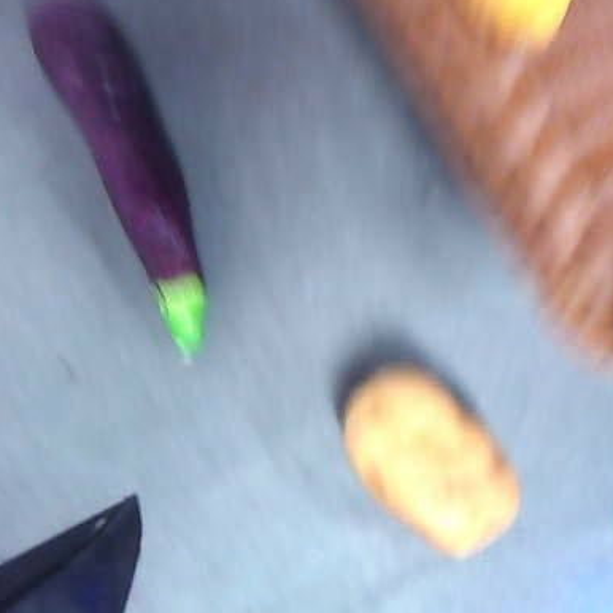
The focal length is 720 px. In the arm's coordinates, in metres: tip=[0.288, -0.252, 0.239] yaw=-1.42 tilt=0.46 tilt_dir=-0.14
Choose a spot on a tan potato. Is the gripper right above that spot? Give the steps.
Tan potato: at (423, 454)
Going straight down, the gripper lands at: (325, 465)
Gap right in the image ≈ 0.038 m
Gap up in the image ≈ 0.006 m
Image right, in the arm's axes = (cos(yaw), sin(yaw)) = (cos(-1.42), sin(-1.42)) = (0.150, -0.989)
Image up, in the arm's axes = (-sin(yaw), cos(yaw)) = (0.989, 0.150)
Move = gap right × image right + gap up × image up = 0.038 × (0.150, -0.989) + 0.006 × (0.989, 0.150) = (0.012, -0.037) m
Target = tip + move = (0.288, -0.252) + (0.012, -0.037) = (0.300, -0.289) m
Length of the move = √(0.012² + (-0.037)²) = 0.039 m
Lined up (within 0.02 m)? 0.039 ≥ 0.02, so no
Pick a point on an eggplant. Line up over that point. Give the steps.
Eggplant: at (83, 53)
Going straight down, the gripper lands at: (325, 465)
Gap right in the image ≈ -0.104 m
Gap up in the image ≈ 0.179 m
Image right, in the arm's axes = (cos(yaw), sin(yaw)) = (cos(-1.42), sin(-1.42)) = (0.150, -0.989)
Image up, in the arm's axes = (-sin(yaw), cos(yaw)) = (0.989, 0.150)
Move = gap right × image right + gap up × image up = -0.104 × (0.150, -0.989) + 0.179 × (0.989, 0.150) = (0.161, 0.130) m
Target = tip + move = (0.288, -0.252) + (0.161, 0.130) = (0.449, -0.122) m
Length of the move = √(0.161² + 0.130²) = 0.207 m
Already lined up (within 0.02 m)? 0.207 ≥ 0.02, so no
